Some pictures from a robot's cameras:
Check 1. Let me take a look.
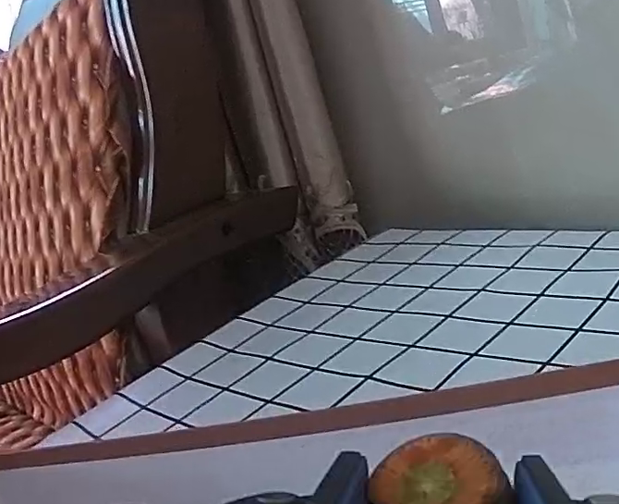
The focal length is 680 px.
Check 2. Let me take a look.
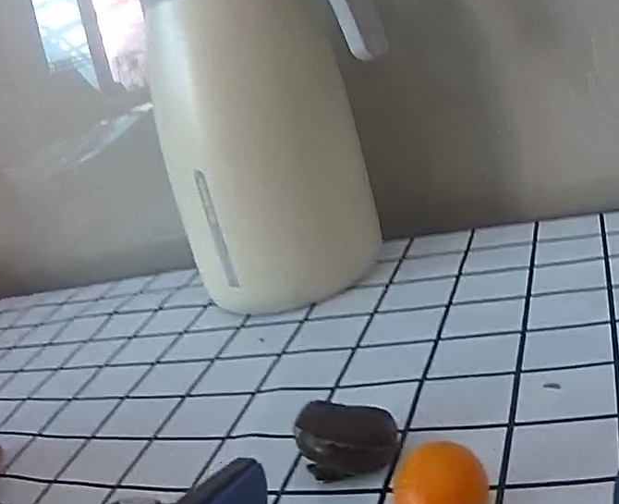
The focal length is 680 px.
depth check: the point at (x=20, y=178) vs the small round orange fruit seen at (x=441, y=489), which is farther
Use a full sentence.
Of the pair the point at (x=20, y=178) and the small round orange fruit seen at (x=441, y=489), the one farther out is the point at (x=20, y=178).
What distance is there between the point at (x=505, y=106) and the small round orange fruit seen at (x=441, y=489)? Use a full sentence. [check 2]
Going straight from the point at (x=505, y=106) to the small round orange fruit seen at (x=441, y=489) covers 34.8 centimeters.
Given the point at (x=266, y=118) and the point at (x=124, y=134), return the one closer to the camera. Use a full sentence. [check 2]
Checking the point at (x=266, y=118) against the point at (x=124, y=134), the one with less depth is the point at (x=266, y=118).
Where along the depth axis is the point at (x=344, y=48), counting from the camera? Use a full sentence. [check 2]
The point at (x=344, y=48) has a depth from the camera of 50.8 centimeters.
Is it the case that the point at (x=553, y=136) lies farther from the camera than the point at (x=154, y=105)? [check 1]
No.
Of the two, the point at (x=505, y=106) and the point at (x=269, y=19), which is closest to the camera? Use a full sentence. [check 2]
Of the point at (x=505, y=106) and the point at (x=269, y=19), nearest the camera position is the point at (x=269, y=19).
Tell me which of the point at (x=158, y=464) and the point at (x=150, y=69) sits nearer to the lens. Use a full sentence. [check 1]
Comparing the point at (x=158, y=464) and the point at (x=150, y=69), the smaller distance from the camera belongs to the point at (x=158, y=464).
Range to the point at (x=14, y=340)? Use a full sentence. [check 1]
The scene depth at the point at (x=14, y=340) is 49.5 centimeters.
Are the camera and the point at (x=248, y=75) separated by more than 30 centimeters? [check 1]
Yes.
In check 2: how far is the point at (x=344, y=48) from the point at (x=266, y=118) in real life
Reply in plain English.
Straight-line distance, the point at (x=266, y=118) to the point at (x=344, y=48): 12.4 centimeters.
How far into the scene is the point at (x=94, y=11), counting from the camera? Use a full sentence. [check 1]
The image puts the point at (x=94, y=11) at a depth of 66.7 centimeters.
